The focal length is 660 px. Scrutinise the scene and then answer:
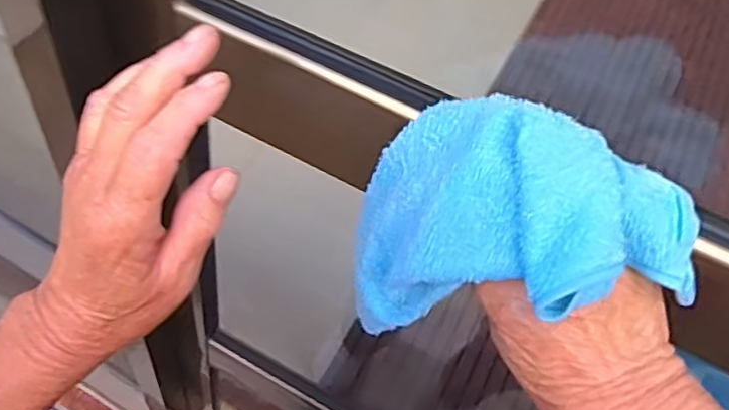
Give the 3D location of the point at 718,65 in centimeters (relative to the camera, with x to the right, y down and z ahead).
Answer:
(108.3, -43.4, 213.0)

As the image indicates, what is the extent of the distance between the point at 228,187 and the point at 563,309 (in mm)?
155

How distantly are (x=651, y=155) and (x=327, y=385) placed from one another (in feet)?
3.691

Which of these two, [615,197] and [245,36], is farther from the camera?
[245,36]

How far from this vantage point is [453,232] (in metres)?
0.297

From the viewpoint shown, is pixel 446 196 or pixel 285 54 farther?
pixel 285 54

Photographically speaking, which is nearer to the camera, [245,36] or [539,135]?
[539,135]

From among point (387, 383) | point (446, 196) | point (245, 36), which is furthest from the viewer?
point (387, 383)

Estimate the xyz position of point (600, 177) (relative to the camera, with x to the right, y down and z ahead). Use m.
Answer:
(0.096, -0.012, 0.282)

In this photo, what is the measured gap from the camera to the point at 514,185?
0.944ft

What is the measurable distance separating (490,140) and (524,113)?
18 millimetres

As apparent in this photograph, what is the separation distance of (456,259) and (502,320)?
3.7 centimetres

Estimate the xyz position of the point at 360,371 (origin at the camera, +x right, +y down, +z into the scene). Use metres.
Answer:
(-0.011, 0.341, 1.380)

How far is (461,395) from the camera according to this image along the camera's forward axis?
1.401 m

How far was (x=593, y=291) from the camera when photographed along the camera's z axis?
27.8 centimetres

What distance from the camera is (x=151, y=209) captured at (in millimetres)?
278

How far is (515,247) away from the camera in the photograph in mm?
288

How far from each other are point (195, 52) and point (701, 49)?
221.5 centimetres

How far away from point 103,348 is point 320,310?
4.135ft

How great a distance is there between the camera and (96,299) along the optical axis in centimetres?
29.3

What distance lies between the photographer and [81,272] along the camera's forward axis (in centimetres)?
28.9

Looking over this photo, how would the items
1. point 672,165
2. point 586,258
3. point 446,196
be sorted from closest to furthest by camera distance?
point 586,258
point 446,196
point 672,165

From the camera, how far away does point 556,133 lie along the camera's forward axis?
291 millimetres
